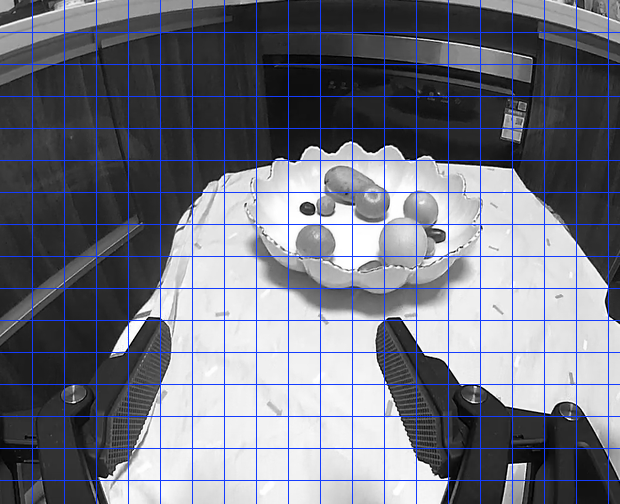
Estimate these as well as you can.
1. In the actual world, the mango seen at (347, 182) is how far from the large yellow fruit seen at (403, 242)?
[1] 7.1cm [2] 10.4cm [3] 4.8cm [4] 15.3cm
[4]
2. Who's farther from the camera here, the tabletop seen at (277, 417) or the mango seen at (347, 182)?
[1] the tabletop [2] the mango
[2]
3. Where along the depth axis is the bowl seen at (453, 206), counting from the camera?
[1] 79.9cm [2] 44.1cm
[2]
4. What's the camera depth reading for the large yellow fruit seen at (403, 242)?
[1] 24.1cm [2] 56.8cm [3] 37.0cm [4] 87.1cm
[3]
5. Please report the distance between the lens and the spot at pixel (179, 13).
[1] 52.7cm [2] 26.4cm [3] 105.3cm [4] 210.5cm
[1]
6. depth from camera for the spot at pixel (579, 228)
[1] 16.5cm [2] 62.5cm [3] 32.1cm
[2]
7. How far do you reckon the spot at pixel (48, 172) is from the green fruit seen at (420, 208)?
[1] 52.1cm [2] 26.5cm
[1]
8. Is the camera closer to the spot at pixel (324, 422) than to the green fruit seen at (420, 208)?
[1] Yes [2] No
[1]
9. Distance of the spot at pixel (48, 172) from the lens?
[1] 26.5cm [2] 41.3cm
[2]
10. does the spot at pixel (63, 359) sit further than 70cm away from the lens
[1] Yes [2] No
[2]
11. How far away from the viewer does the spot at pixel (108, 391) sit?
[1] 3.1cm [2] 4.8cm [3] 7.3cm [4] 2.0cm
[3]
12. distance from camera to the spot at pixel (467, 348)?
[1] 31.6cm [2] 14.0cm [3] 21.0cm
[1]
